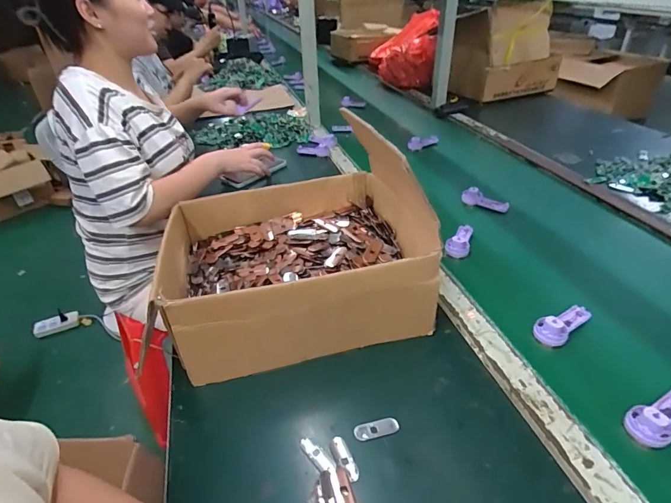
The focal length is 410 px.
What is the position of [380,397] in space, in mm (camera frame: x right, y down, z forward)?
(53, 176, 501)

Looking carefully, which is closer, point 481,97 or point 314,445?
point 314,445

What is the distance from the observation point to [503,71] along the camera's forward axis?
1300mm

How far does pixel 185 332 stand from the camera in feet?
1.589

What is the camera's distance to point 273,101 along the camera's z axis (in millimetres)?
1480

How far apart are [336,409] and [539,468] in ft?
0.708

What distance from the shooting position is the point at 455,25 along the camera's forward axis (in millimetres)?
1218

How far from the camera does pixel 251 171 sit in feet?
3.118

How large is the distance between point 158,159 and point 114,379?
890mm

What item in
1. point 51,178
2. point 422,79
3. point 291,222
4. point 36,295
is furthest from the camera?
point 51,178

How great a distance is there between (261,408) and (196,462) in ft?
0.302

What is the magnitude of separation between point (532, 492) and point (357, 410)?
0.616 feet

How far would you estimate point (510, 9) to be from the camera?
1239mm

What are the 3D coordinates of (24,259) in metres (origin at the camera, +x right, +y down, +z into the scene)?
(-1.416, 0.037, 1.784)

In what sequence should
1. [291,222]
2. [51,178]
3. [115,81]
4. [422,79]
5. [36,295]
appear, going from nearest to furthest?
[291,222] → [115,81] → [422,79] → [36,295] → [51,178]

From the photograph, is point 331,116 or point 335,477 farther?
point 331,116

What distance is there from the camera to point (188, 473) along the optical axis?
43.0cm

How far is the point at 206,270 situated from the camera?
65.1 centimetres

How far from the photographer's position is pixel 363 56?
75.19 inches

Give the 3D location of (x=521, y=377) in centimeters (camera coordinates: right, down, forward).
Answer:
(22.6, 15.4, 52.1)

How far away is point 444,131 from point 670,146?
1.785 ft

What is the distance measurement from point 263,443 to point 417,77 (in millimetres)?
1405

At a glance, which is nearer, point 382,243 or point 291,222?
point 382,243
